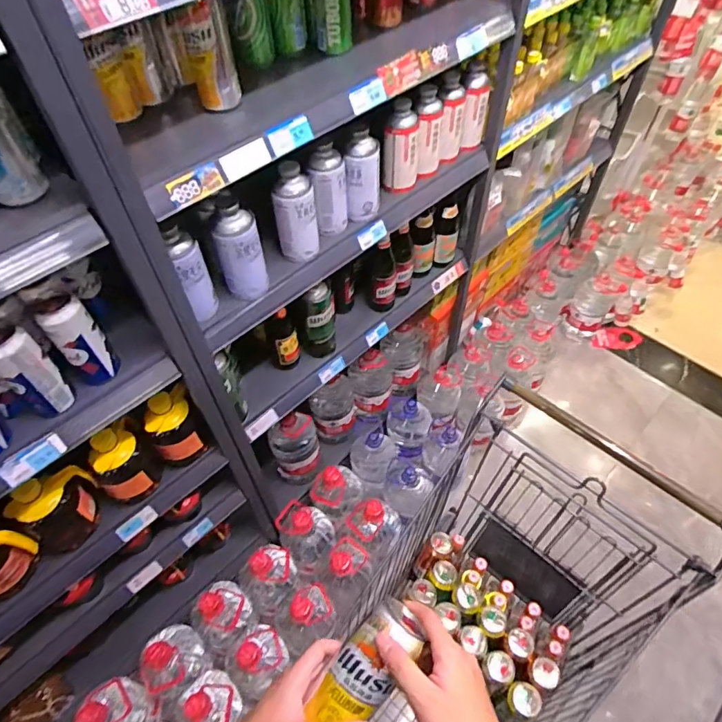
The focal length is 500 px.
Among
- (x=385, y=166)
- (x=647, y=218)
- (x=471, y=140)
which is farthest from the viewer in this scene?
(x=647, y=218)

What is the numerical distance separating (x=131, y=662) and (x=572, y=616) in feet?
3.75

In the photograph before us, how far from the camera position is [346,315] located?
137.7 centimetres

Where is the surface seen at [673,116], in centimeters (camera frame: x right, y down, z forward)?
(144.7, -112.8, 232.9)

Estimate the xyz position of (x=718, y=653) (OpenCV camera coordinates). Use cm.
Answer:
(108.6, 88.7, 149.8)

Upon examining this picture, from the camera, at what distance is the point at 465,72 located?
1.10 meters

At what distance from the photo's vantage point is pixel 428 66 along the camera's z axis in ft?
3.01

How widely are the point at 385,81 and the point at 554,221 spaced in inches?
55.38

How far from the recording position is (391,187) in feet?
3.63

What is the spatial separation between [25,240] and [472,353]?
1.41m

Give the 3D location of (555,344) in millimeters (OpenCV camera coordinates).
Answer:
(831, -71, 2132)

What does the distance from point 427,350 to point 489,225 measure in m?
0.48

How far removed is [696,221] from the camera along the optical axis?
2.25 metres

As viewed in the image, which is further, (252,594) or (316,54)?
(252,594)

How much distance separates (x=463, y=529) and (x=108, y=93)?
1.07 meters

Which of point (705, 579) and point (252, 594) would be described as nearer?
point (705, 579)

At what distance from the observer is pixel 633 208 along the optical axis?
2.23 meters

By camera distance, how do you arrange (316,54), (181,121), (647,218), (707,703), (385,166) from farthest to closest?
(647,218), (707,703), (385,166), (316,54), (181,121)

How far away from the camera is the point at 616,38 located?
1.51m

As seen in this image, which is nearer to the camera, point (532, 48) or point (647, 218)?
point (532, 48)

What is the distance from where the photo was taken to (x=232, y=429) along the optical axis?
110.1cm

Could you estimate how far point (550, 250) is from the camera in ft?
7.19

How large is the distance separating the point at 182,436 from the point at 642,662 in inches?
61.82
